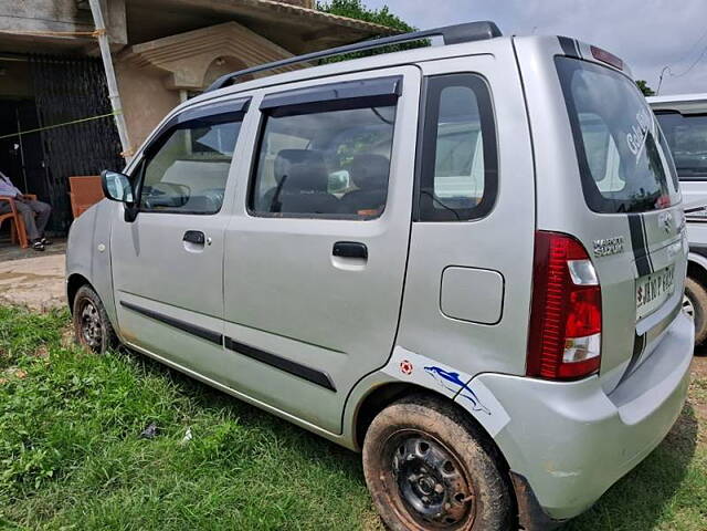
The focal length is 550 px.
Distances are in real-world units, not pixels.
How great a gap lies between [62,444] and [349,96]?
2244 millimetres

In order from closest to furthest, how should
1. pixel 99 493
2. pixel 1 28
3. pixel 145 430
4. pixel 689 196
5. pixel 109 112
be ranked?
pixel 99 493, pixel 145 430, pixel 689 196, pixel 1 28, pixel 109 112

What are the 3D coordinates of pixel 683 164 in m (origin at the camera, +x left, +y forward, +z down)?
(-2.55, 4.26, -0.78)

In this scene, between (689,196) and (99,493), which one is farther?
(689,196)

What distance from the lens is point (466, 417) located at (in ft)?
6.44

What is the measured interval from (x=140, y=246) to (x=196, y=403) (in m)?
1.00

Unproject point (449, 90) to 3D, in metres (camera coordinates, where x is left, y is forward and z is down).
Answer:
(-0.34, 1.96, -0.62)

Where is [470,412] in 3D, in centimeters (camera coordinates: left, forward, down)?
(-40, 188, 50)

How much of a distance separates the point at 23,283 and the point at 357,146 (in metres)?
5.14

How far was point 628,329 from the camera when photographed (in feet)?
6.31

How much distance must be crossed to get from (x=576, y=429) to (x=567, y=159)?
2.76 ft

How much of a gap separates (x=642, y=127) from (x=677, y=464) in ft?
5.46

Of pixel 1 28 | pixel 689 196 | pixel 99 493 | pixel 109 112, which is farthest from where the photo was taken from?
pixel 109 112

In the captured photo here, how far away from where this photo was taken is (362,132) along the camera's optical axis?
2264 millimetres

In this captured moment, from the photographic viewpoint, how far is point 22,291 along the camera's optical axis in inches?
220

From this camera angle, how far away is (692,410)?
11.0 feet

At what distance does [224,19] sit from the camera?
8.98 metres

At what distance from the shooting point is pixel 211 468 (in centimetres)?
266

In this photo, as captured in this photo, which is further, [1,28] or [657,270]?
[1,28]

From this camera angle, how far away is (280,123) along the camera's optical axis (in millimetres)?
2594

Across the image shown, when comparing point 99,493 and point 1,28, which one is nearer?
point 99,493

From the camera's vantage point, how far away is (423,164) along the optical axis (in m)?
2.00

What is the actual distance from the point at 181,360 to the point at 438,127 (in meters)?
1.98
